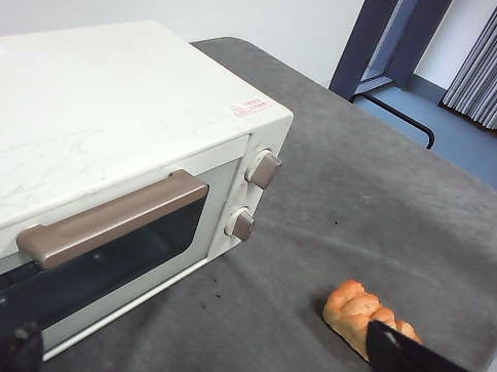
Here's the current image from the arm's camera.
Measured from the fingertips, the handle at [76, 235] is 18 centimeters away.
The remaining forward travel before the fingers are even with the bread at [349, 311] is 34 centimeters.
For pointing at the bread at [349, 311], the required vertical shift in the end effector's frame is down.
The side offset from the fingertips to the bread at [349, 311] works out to 15 centimeters right.
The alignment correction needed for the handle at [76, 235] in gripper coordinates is 8 centimeters left and 3 centimeters down.
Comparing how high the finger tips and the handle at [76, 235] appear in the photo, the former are lower.
